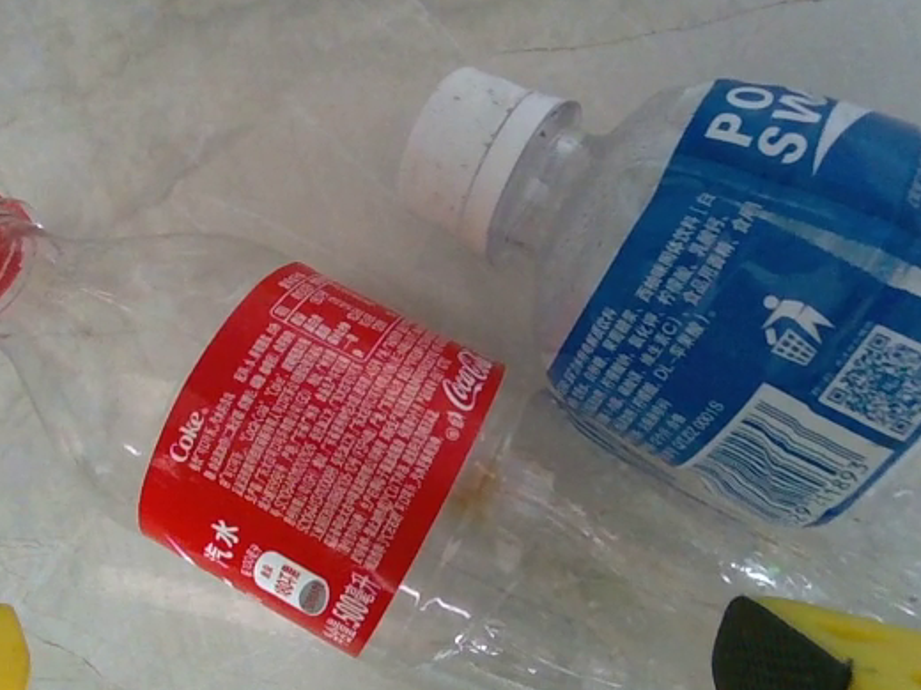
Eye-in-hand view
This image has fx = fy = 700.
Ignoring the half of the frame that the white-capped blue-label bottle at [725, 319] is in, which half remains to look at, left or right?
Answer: Left.
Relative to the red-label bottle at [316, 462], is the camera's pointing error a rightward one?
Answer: Yes.
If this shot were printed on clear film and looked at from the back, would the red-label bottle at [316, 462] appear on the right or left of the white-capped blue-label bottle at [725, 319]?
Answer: Right.
